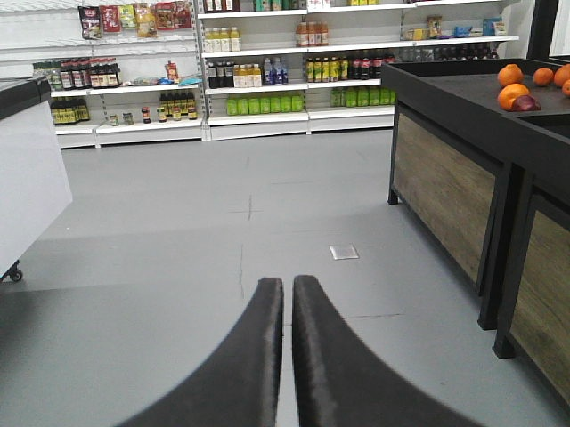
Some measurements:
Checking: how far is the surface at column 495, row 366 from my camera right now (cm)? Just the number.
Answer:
134.2
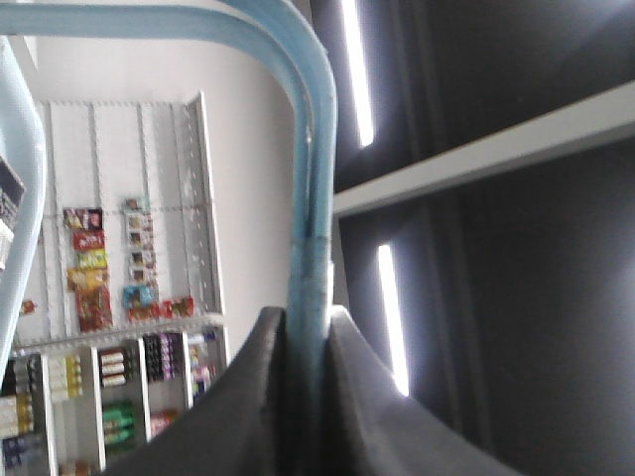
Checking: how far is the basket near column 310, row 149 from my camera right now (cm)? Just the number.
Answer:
12.3
